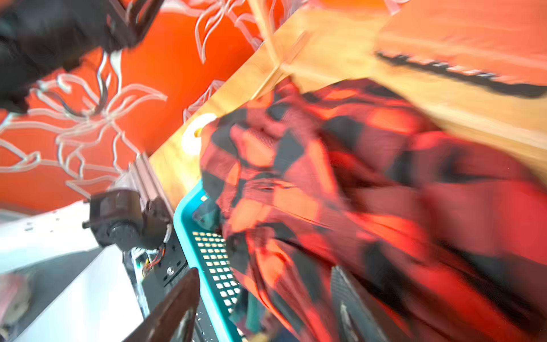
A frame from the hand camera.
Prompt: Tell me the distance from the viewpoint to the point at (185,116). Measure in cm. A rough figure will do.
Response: 65 cm

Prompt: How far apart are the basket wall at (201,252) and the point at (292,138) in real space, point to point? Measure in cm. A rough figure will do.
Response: 21 cm

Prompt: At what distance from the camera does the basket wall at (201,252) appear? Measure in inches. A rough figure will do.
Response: 11 in

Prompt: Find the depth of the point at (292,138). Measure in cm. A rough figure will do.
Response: 16 cm

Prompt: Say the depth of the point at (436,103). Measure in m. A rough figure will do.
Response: 0.35 m

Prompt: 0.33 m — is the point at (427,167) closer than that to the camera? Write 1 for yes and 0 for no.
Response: 1

